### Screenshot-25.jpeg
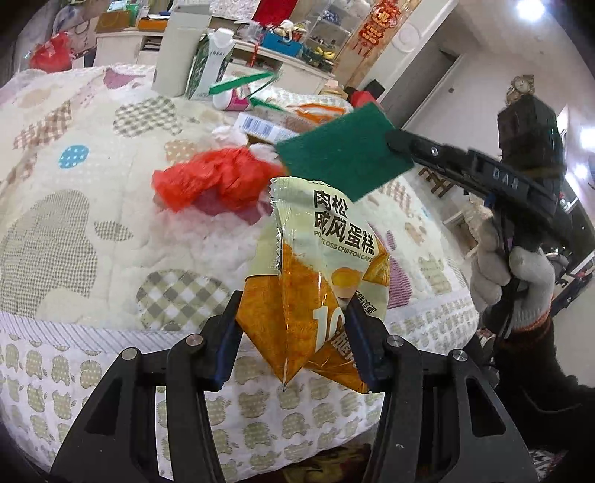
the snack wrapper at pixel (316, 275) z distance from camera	0.085 metres
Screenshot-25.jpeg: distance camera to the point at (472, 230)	1.712 metres
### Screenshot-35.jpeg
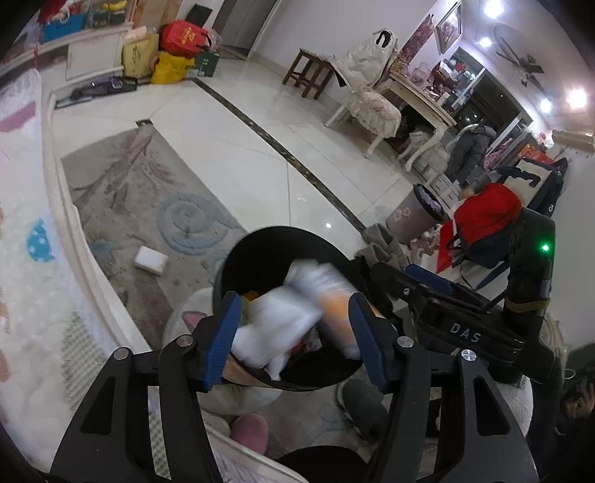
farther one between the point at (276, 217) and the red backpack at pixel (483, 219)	The point at (276, 217)
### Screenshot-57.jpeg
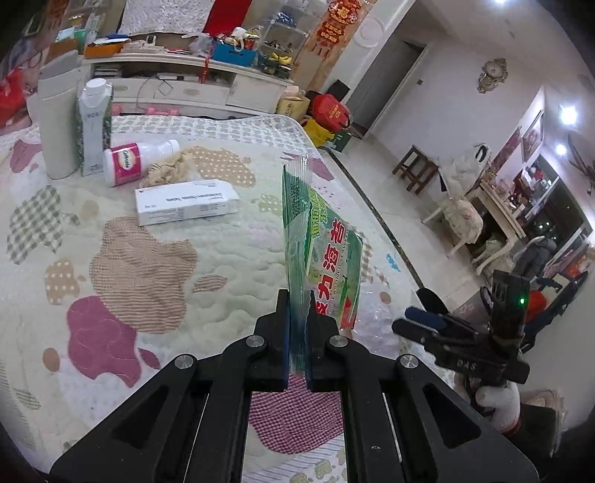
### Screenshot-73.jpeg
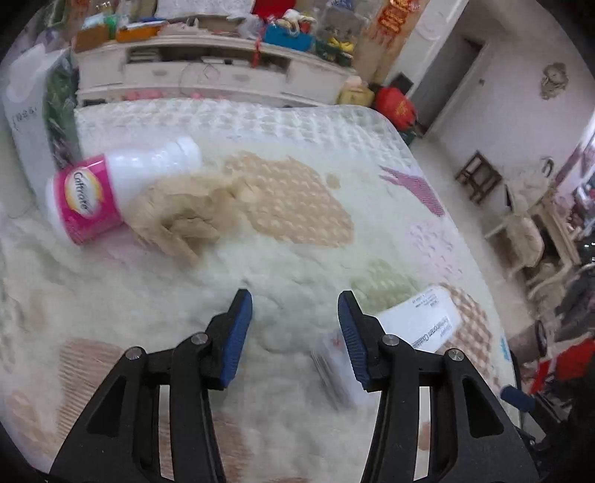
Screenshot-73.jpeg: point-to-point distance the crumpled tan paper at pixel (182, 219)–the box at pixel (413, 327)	0.154 metres
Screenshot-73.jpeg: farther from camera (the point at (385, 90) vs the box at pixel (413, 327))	The point at (385, 90)
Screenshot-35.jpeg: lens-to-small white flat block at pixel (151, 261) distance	0.549 metres
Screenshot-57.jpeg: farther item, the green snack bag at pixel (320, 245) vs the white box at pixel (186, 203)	The white box
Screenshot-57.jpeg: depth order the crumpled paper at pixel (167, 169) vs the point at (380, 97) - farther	The point at (380, 97)
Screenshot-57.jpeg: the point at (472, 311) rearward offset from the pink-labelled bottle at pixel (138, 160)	0.907 metres
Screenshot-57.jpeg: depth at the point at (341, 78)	1.855 metres
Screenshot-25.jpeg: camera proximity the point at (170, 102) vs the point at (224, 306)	The point at (224, 306)
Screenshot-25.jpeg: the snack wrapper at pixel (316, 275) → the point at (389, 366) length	0.044 metres
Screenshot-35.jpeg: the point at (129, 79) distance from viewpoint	0.927 metres
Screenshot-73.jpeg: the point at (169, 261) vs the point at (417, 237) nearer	The point at (169, 261)
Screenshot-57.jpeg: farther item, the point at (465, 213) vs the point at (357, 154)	The point at (357, 154)
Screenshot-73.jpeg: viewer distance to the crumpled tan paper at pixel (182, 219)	0.115 metres
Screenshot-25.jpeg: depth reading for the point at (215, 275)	0.162 metres
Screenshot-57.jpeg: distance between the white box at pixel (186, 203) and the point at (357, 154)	2.590 metres
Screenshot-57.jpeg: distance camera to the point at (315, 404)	0.173 metres
